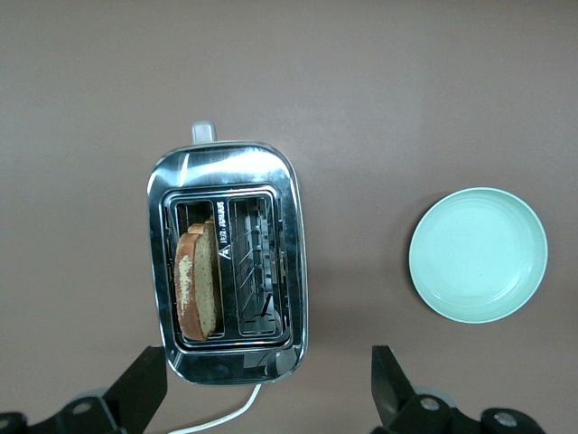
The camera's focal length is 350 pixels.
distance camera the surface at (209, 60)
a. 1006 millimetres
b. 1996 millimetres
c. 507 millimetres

c. 507 millimetres

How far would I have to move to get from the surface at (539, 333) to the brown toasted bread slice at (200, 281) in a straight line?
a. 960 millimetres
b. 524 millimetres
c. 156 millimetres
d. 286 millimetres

b. 524 millimetres

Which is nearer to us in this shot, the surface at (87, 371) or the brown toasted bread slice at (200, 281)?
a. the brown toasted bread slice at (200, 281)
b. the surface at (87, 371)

a. the brown toasted bread slice at (200, 281)

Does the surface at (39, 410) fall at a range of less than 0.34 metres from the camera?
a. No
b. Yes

a. No

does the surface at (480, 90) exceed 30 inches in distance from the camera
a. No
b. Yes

a. No

